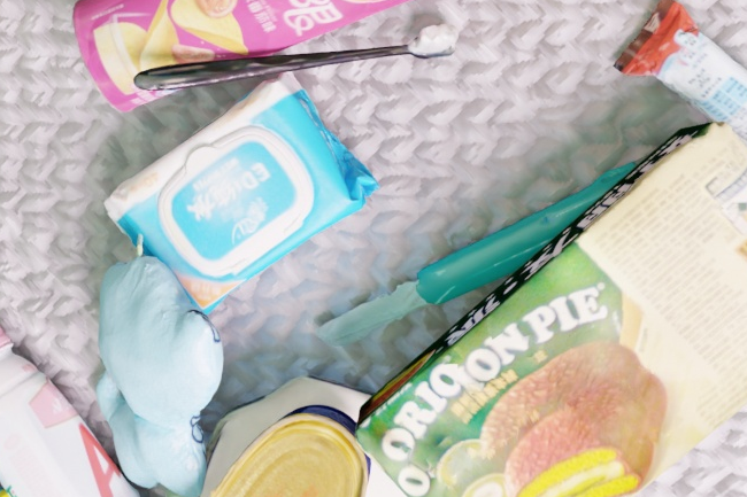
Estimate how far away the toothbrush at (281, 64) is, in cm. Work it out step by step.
Opposite edges: (135, 86), (456, 37)
Actual size parallel to the image plane ≈ 17.3 cm
Apparent size = √((456 - 135)² + (86 - 37)²) = 325 px
Focal length ≈ 1050 px
Depth = focal length × actual size / apparent size = 1050 × 17.3 / 325 = 55.9 cm
